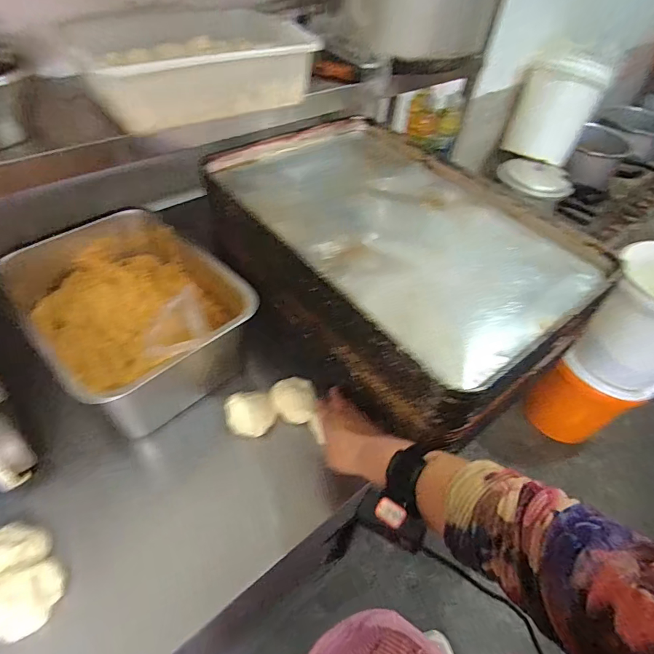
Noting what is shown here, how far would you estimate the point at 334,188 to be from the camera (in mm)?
821

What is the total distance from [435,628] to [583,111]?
6.367ft

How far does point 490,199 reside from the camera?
2.466ft

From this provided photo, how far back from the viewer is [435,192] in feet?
2.48

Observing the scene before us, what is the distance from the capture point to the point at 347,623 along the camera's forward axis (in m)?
0.61

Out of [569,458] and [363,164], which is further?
[569,458]

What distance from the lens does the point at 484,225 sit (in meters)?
0.71

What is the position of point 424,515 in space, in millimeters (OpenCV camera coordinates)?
(98, 190, 418)

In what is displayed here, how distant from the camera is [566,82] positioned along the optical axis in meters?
1.66

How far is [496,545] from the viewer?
0.36 m

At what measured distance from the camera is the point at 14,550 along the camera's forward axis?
471 millimetres

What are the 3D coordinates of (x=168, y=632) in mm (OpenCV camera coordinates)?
(-282, 544, 739)

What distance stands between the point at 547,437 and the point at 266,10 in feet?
5.46

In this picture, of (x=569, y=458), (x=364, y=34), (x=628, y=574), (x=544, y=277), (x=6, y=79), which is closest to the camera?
(x=628, y=574)

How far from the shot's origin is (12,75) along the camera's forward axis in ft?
1.74

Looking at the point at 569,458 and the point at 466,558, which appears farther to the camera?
the point at 569,458

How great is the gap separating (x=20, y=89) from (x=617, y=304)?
1418 mm

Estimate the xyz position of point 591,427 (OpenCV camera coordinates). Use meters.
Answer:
(0.966, 0.365, 1.515)

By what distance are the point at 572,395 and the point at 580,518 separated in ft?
4.39

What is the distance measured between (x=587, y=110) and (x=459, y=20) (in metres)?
1.24

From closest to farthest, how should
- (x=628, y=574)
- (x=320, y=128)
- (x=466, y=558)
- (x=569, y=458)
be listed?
(x=628, y=574) → (x=466, y=558) → (x=320, y=128) → (x=569, y=458)

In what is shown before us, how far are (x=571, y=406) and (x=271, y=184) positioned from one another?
1.33 metres

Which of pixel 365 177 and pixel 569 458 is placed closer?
pixel 365 177
